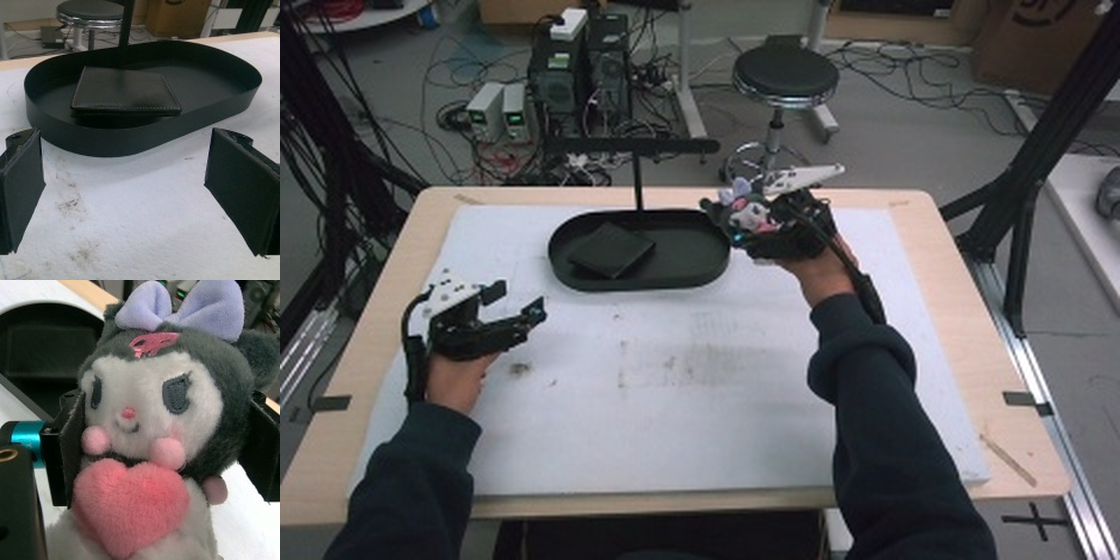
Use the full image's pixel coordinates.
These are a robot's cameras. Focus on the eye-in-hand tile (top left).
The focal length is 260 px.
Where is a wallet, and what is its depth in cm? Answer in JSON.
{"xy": [124, 91], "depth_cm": 25.8}
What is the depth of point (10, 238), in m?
0.077
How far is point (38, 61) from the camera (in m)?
0.389
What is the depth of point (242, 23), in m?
1.278
